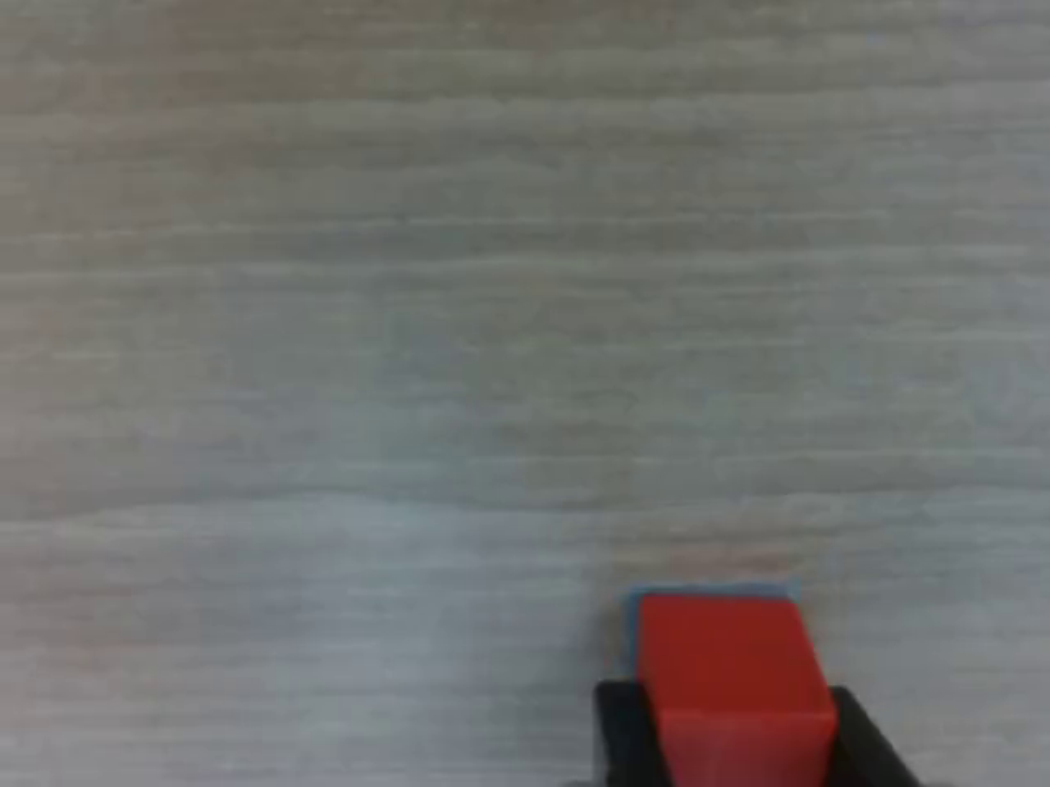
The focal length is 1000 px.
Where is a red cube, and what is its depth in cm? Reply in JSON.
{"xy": [734, 681], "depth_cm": 14.0}
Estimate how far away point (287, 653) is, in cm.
17.1
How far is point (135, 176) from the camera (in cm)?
13.5
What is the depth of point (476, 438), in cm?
15.1
